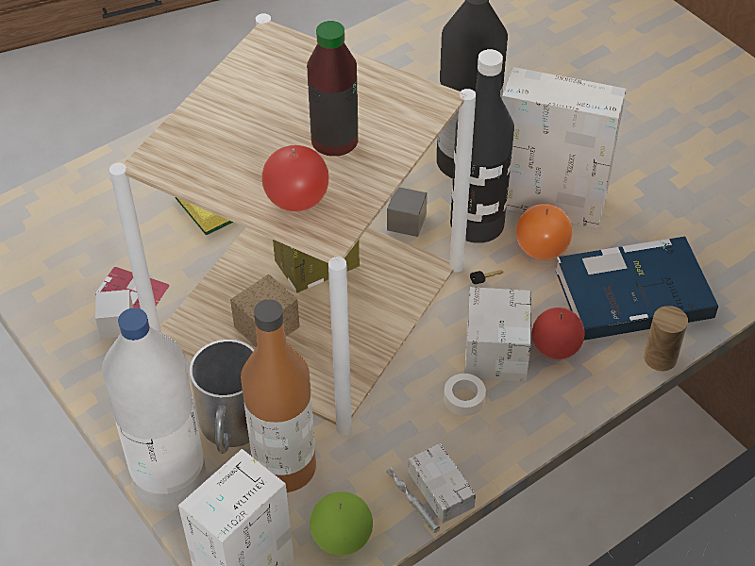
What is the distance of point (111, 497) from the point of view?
2.558 m

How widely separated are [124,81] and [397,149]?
1.958 meters

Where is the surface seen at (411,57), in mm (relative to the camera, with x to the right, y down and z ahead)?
(53, -355, 2089)

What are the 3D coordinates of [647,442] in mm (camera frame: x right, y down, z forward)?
(536, 317, 2633)

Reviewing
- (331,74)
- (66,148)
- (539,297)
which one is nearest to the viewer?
(331,74)

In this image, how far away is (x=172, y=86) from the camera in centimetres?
331.0

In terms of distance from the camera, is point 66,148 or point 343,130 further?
point 66,148

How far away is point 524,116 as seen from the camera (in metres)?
1.737

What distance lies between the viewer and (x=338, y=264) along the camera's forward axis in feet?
4.598

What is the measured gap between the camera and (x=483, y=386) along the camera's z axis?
1.661 metres

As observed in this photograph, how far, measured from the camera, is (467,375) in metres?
1.671

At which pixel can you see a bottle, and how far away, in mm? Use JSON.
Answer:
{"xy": [332, 92], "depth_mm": 1432}

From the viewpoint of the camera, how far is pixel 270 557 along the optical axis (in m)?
1.470

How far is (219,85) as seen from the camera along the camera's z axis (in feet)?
5.191

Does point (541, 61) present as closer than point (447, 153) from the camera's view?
No

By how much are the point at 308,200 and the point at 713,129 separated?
0.819 meters

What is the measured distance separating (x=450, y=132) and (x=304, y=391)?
547 millimetres

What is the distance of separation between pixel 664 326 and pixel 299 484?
0.489 m
